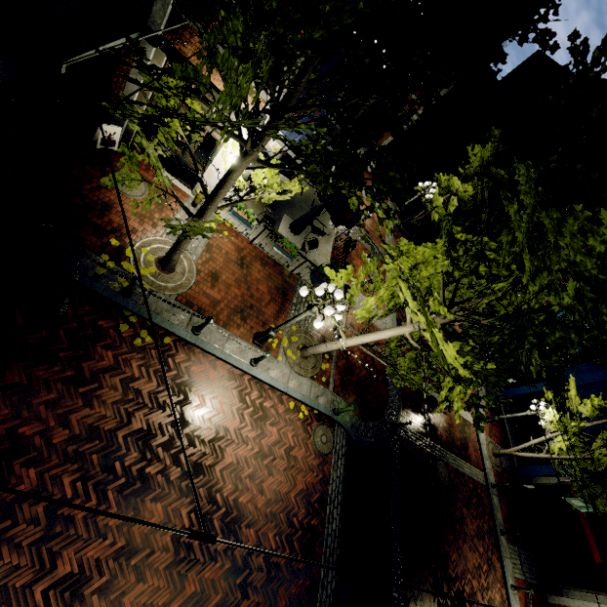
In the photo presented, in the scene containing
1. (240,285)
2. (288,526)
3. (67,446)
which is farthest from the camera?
(240,285)

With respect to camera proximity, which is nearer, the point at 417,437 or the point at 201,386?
the point at 201,386

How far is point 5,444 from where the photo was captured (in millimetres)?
5558

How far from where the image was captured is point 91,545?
579 cm

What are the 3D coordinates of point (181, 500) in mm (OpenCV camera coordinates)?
(-2764, 4420, 7038)

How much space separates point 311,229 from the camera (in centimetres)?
1397

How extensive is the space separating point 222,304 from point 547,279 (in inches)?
316

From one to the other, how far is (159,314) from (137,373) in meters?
1.60

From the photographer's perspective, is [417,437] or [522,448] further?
[522,448]

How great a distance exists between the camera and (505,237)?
18.1 ft

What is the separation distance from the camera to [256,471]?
27.8ft

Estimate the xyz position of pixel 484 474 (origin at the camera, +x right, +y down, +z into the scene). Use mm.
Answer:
(9606, 9103, 16802)

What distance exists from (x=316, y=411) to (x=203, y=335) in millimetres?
4713

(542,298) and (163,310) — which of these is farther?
(163,310)

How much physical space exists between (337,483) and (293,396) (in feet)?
10.2

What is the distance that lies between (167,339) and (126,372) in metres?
1.29

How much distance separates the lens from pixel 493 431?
19.6 metres

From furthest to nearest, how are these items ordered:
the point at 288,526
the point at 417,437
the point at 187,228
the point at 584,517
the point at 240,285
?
1. the point at 584,517
2. the point at 417,437
3. the point at 240,285
4. the point at 288,526
5. the point at 187,228

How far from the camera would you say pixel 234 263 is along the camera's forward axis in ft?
35.4

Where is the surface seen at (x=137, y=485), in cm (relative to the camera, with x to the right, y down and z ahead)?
(-353, 385, 661)

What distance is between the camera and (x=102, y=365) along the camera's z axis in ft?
23.1

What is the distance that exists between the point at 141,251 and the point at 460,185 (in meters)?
18.8

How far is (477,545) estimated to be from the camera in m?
13.9
